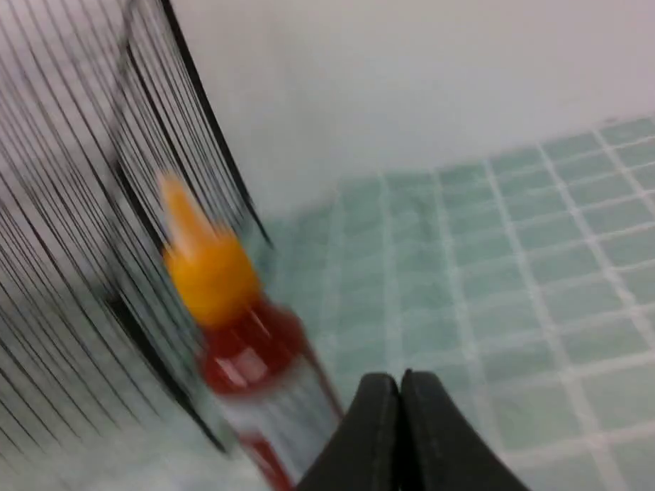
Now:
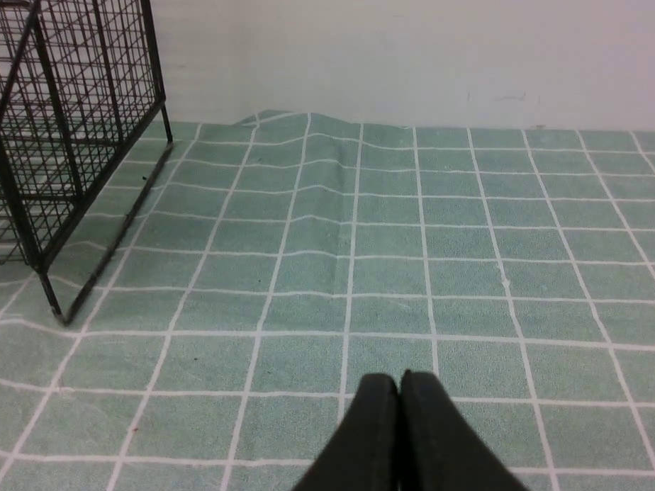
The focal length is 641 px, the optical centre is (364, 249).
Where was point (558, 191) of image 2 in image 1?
[653, 182]
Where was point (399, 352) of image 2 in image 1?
[540, 401]
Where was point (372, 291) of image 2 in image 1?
[493, 341]
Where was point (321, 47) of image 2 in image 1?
[376, 112]
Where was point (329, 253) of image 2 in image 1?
[435, 309]
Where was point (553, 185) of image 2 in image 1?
[645, 178]
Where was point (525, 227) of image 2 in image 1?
[629, 230]
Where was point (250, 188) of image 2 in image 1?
[348, 265]
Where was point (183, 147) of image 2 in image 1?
[276, 243]
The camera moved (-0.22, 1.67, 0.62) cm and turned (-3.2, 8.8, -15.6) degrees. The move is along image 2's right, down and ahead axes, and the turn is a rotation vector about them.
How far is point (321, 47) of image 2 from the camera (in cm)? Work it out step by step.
Match in image 1: (376, 112)
Lens distortion: small
Without the rotation = (376, 112) rotated by (3.2, -8.8, 15.6) degrees = (320, 69)
Parallax in y = 69 − 47 = 22 px
Pixels from centre = 69 − 249 = -180 px
Depth = (focal length × move down − pixels from centre × move ahead) / parallax = (641 × 1.67 − (-180) × 0.62) / 22 = (1070.47 − (-111.6)) / 22 = 1182.07 / 22 = 53.7 cm
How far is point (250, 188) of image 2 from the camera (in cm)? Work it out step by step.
Match in image 1: (348, 265)
Lens distortion: small
Without the rotation = (348, 265) rotated by (3.2, -8.8, 15.6) degrees = (251, 211)
Parallax in y = 211 − 188 = 23 px
Pixels from centre = 211 − 249 = -38 px
Depth = (focal length × move down − pixels from centre × move ahead) / parallax = (641 × 1.67 − (-38) × 0.62) / 23 = (1070.47 − (-23.56)) / 23 = 1094.03 / 23 = 47.6 cm
